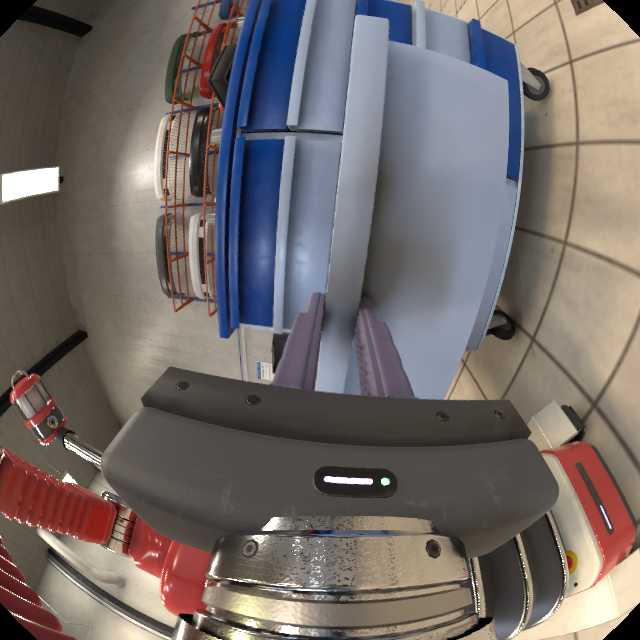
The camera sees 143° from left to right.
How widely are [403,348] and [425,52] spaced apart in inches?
10.43

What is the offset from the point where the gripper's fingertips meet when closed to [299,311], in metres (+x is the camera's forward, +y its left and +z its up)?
(0.440, 0.067, 0.012)

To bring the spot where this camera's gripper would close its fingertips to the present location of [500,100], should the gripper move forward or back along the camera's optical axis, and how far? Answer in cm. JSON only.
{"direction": "back", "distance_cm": 8.7}

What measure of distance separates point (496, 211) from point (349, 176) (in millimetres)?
130

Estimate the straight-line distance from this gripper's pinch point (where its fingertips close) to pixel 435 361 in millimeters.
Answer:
108

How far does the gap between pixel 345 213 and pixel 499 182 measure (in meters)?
0.14

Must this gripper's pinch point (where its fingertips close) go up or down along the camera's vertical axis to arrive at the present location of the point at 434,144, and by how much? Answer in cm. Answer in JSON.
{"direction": "up", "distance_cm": 12.4}

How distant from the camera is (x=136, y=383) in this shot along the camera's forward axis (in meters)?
6.60

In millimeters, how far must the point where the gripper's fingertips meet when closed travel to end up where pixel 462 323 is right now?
114

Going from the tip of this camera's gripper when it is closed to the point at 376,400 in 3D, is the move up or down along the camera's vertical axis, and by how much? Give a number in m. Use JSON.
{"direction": "down", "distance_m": 0.034}

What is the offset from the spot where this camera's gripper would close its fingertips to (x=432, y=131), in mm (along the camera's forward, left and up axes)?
(-62, -70, 134)

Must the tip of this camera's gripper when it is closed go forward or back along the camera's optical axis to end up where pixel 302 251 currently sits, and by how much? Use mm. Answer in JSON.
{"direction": "forward", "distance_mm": 376}

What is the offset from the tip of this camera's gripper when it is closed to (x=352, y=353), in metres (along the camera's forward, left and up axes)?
(0.020, -0.013, -0.039)

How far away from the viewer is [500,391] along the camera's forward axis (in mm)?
718

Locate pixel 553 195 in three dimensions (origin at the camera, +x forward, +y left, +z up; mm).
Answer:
(474, -694, 370)

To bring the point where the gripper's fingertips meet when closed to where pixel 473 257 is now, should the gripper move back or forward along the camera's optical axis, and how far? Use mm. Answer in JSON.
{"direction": "back", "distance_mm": 24}

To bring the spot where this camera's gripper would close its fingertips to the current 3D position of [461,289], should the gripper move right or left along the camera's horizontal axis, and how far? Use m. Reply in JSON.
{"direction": "right", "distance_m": 0.105}

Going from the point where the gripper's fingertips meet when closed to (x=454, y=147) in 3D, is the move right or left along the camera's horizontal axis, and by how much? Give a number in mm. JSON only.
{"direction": "right", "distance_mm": 88}

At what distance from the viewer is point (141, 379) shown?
6.48 m

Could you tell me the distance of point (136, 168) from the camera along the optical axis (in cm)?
383.1
